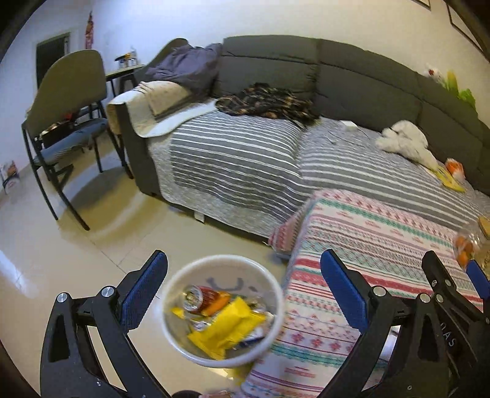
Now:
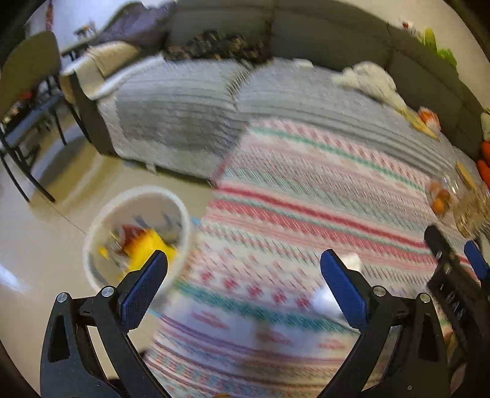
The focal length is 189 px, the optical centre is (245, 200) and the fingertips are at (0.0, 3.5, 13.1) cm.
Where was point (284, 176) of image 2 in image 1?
[350, 247]
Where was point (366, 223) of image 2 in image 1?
[409, 284]
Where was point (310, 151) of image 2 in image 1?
[367, 222]
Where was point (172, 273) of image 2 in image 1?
[269, 339]
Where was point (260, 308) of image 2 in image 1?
[338, 359]
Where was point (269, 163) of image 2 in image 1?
[337, 235]
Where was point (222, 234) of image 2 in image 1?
[308, 303]
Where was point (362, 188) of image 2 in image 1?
[406, 253]
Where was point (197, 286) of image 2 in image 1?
[289, 346]
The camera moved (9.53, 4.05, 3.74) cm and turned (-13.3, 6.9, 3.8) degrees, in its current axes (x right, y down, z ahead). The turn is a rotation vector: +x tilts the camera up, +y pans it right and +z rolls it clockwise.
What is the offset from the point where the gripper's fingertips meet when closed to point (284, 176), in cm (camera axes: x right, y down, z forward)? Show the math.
In image 1: (350, 247)
Lens distortion: too large to triangulate
Depth ≈ 28.9 cm
Right of the camera ≈ 6.2 cm
Down from the camera ≈ -3.8 cm
From the fingertips = (right, down, depth) - fingertips = (6.2, -3.8, 28.9) - (0.0, 3.5, 13.1) = (6.2, -7.3, 15.8) cm
Between the fingers? no
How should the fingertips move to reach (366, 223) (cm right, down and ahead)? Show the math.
In image 1: (409, 284)
Lens distortion: too large to triangulate
Depth ≈ 24.7 cm
Right of the camera ≈ 18.6 cm
Down from the camera ≈ 3.5 cm
From the fingertips = (right, down, depth) - fingertips = (18.6, 3.5, 24.7) - (0.0, 3.5, 13.1) = (18.6, 0.0, 11.6) cm
Between the fingers? no
